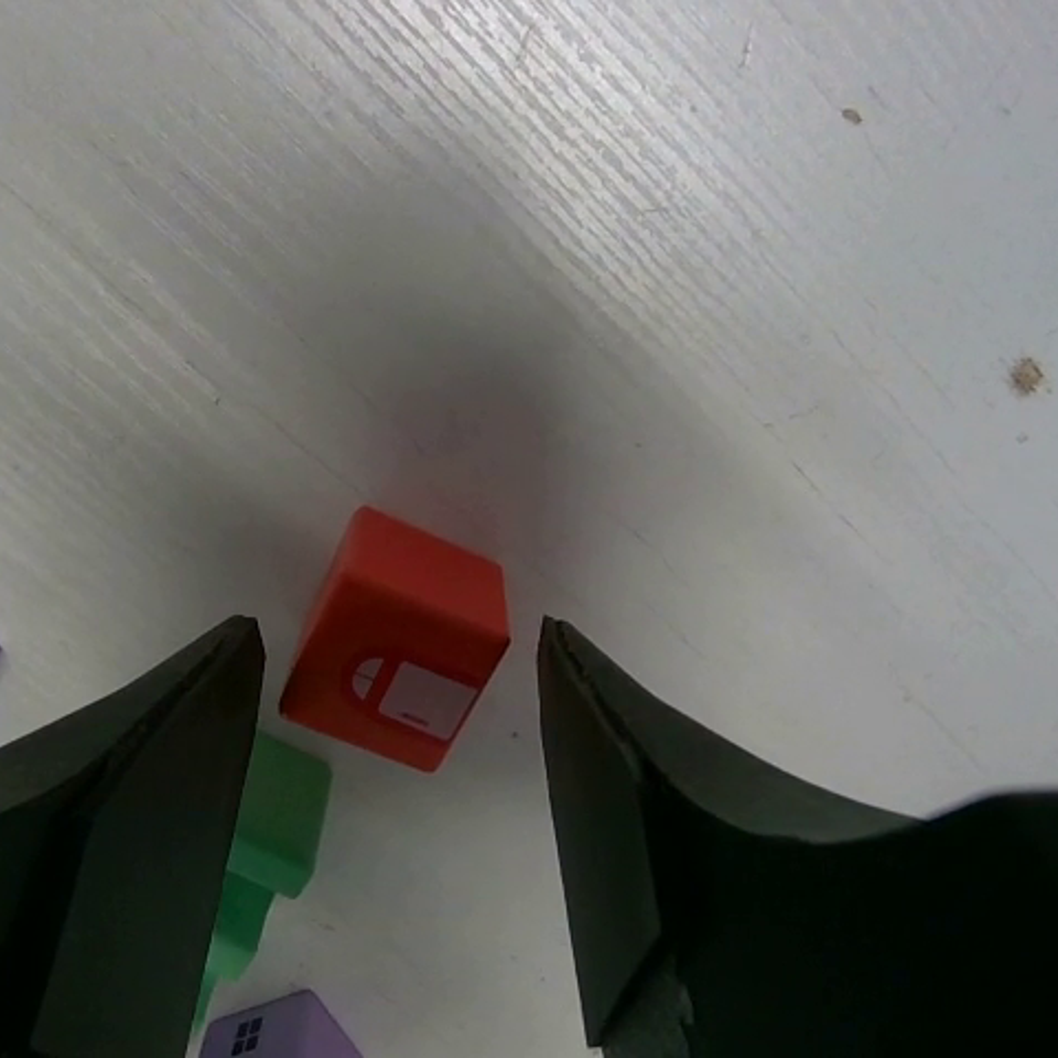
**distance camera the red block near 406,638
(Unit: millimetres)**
136 millimetres, roughly.

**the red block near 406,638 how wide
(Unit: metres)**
0.029 metres wide.

